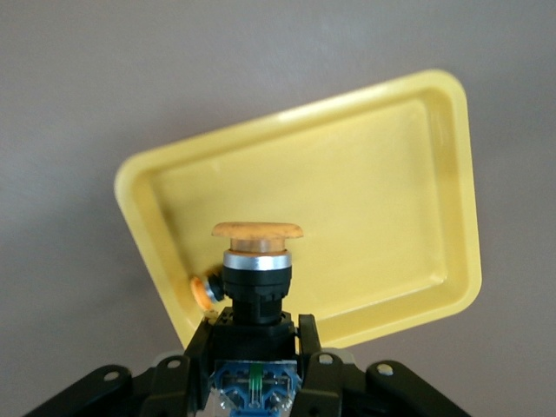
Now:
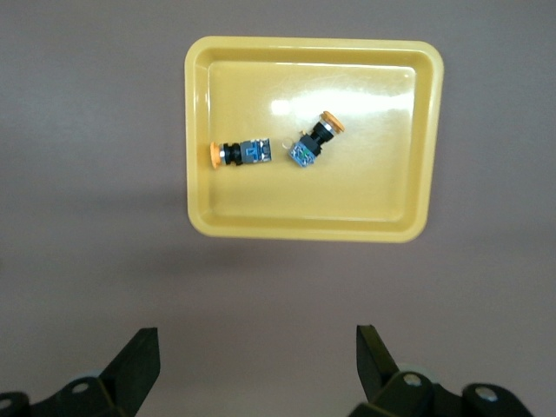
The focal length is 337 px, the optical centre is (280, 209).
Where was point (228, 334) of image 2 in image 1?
out of view
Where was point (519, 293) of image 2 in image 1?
out of view
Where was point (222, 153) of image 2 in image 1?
[209, 291]
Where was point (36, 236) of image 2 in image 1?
out of view
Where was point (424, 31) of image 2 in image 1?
[423, 48]
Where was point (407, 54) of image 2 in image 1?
[412, 91]
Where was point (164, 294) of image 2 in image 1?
out of view
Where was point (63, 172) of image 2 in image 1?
[17, 363]
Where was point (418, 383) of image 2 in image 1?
on the gripper
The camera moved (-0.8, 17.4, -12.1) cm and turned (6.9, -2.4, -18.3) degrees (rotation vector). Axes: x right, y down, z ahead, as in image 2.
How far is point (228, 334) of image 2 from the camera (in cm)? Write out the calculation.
Same point in image 1: out of view, so can't triangulate
Depth ≈ 53.4 cm
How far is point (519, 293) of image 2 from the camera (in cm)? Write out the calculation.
Same point in image 1: out of view, so can't triangulate
Depth ≈ 50.5 cm
